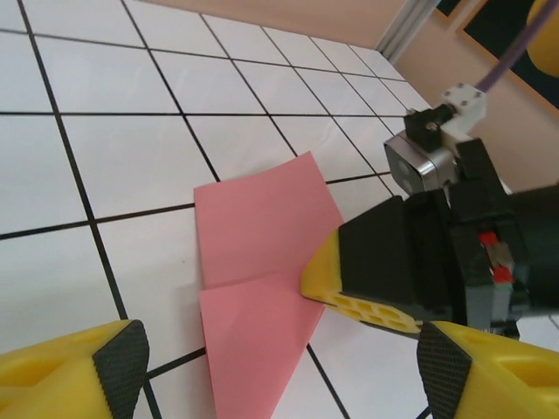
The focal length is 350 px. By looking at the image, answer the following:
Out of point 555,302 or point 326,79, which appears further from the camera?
point 326,79

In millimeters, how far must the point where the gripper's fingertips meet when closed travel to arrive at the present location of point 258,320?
132

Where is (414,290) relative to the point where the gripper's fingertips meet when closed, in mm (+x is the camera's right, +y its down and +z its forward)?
(56, -1, 52)

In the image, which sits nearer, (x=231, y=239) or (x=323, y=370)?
(x=323, y=370)

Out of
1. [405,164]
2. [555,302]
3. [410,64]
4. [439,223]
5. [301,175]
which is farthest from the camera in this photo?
[410,64]

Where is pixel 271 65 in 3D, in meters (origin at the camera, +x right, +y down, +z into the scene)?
(-0.009, -0.193, 0.454)

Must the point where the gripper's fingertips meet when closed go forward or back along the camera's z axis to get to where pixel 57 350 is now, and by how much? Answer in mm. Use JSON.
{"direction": "back", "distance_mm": 21}

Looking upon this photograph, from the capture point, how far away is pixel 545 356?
0.228 ft

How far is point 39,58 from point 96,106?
0.211 feet

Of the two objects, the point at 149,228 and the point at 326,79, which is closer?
the point at 149,228

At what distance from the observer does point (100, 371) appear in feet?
0.235

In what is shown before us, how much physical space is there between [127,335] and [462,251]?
11.3 cm

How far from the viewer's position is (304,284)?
0.651 feet

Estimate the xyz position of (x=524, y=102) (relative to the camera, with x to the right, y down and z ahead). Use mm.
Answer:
(419, -185, 581)

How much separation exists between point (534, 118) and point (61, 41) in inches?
26.70

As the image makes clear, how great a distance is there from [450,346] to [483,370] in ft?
0.040

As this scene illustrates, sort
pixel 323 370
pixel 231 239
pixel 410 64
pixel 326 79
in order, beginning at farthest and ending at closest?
1. pixel 410 64
2. pixel 326 79
3. pixel 231 239
4. pixel 323 370

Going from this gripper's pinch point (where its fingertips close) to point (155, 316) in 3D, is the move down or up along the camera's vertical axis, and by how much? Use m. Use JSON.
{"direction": "down", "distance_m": 0.026}

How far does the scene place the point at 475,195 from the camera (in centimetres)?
13.2

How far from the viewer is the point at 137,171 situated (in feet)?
0.835

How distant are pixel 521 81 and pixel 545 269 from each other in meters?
0.598

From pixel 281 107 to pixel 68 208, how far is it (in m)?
0.257

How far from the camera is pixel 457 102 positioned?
0.193 m

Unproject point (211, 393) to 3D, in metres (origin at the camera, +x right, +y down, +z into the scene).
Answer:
(-0.036, 0.099, 0.186)

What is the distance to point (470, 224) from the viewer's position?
5.08 inches

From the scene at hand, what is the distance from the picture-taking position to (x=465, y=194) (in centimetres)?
13.4

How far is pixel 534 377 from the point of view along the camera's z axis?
7.0 cm
